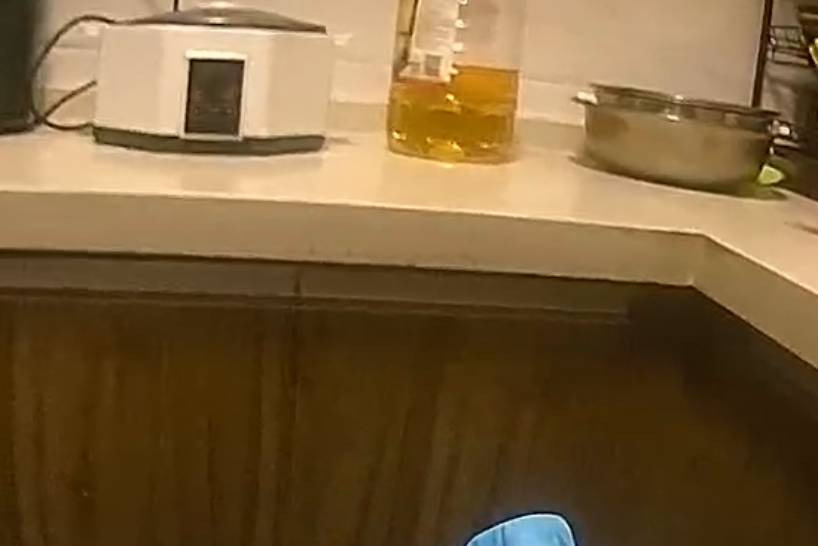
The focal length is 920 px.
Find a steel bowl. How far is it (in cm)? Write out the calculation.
Location: (644, 136)
Opposite edges: (583, 125), (768, 155)
Span in the image = √((768 - 583)² + (155 - 125)²) = 187 px
Real span ≈ 24.3 cm
Depth = focal length · real span / span in the image = 920 · 24.3 / 187 = 119.6 cm
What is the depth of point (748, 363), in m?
0.747
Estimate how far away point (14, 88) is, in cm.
92.6
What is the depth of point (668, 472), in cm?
87.2
